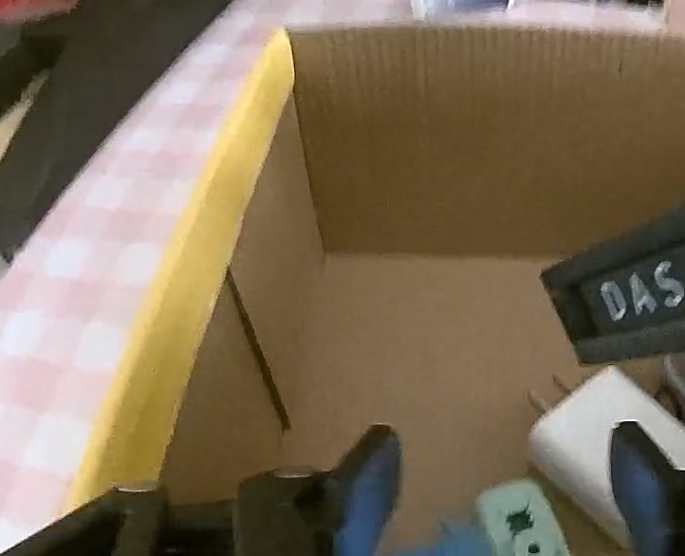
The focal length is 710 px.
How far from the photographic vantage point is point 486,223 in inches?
11.96

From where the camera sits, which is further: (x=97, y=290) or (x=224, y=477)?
(x=97, y=290)

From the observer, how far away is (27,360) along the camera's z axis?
0.32 metres

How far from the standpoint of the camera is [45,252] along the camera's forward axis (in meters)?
0.37

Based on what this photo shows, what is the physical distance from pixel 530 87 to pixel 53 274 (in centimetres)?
26.0

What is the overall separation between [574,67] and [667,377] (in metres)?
0.12

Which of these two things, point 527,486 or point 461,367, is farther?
point 461,367

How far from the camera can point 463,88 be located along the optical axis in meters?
0.26

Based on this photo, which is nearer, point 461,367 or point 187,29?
point 461,367

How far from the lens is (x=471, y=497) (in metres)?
0.24

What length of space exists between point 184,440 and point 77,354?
170 millimetres

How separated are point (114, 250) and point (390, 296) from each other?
0.15 meters

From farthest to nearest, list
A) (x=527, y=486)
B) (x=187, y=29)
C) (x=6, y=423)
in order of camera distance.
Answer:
(x=187, y=29)
(x=6, y=423)
(x=527, y=486)

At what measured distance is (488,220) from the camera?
0.992 ft

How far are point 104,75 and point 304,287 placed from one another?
0.26m

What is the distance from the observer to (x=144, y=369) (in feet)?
0.52

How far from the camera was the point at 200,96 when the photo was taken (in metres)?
0.46

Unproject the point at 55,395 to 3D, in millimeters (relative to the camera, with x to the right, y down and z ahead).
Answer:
(-134, 52, 303)

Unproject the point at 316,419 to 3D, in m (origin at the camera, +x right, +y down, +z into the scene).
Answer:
(-0.011, 0.056, 0.277)

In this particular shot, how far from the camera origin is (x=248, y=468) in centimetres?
22.3

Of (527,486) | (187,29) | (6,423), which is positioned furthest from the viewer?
(187,29)

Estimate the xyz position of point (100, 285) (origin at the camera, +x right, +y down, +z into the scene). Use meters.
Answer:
(-0.125, 0.004, 0.348)

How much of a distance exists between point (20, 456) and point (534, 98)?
0.26 metres
